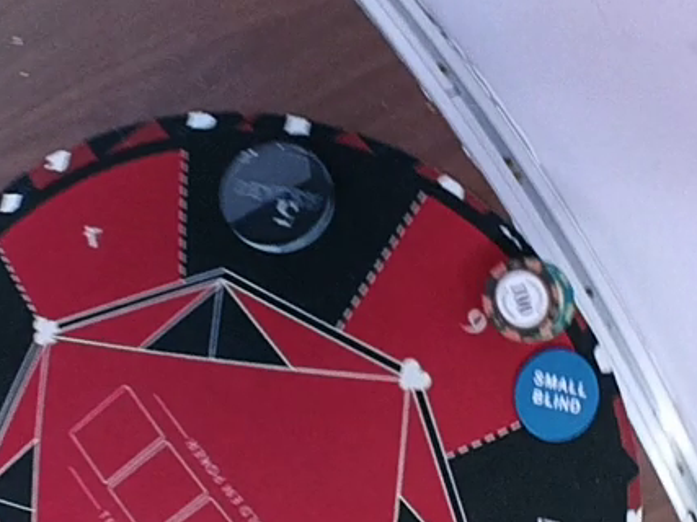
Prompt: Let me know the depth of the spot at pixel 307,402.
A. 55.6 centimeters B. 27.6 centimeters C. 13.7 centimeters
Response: B

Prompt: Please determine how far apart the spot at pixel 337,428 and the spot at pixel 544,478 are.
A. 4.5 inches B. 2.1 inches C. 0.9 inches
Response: A

